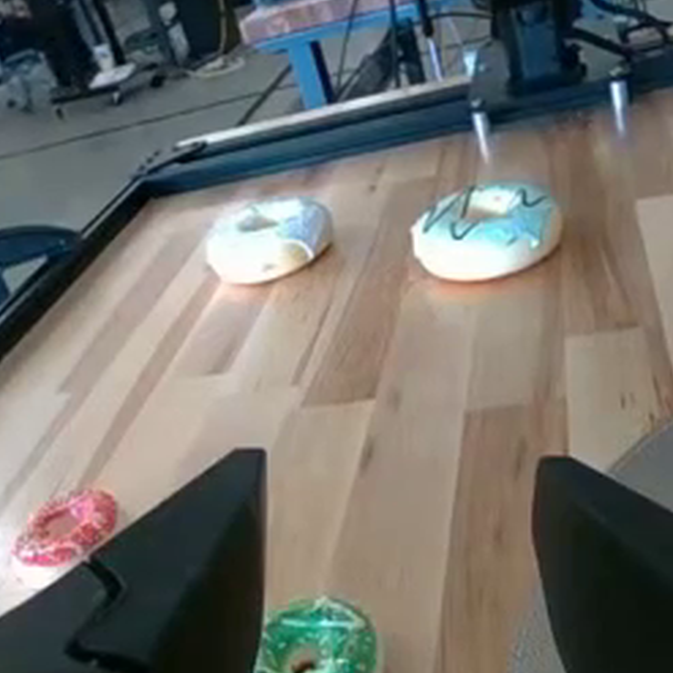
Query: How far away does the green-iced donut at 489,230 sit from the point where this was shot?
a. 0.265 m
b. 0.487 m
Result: b
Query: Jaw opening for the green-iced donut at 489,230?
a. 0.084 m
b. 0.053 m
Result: a
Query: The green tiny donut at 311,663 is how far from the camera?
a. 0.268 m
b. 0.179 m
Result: a
